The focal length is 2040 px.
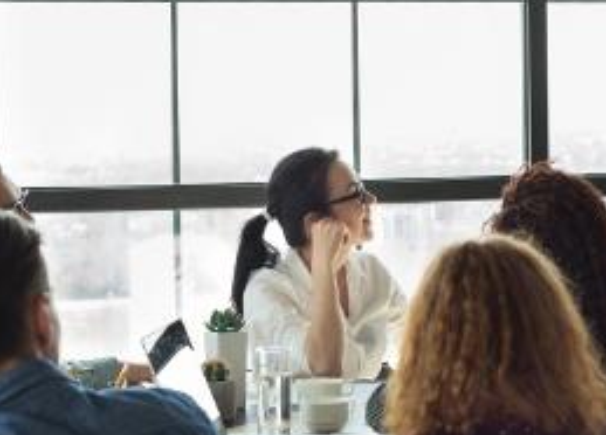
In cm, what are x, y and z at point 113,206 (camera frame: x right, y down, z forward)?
(-49, -3, 536)

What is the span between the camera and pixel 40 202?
533 centimetres

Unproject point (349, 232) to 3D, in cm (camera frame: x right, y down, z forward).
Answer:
(10, 3, 443)

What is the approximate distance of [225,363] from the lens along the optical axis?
12.2 feet

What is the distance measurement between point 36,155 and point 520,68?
4.39 ft

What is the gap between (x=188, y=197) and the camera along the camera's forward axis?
5.39 m

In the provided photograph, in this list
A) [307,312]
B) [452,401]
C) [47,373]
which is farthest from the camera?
[307,312]

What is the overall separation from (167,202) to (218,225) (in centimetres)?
15

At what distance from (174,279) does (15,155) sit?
52 centimetres

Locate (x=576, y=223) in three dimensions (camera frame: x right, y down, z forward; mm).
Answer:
(438, 9, 3247)

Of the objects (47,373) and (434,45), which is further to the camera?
(434,45)

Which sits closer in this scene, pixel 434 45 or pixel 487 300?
pixel 487 300

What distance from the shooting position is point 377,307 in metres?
4.56

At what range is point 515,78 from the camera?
5597mm

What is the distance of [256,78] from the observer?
17.9ft

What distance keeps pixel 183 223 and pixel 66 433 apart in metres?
3.44

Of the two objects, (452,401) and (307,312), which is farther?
(307,312)

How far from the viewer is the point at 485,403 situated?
101 inches

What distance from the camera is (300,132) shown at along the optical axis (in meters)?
5.47

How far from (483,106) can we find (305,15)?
0.55 m

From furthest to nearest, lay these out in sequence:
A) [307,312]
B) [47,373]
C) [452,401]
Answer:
[307,312]
[452,401]
[47,373]

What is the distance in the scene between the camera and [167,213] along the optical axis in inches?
213

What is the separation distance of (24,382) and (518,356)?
0.81 metres
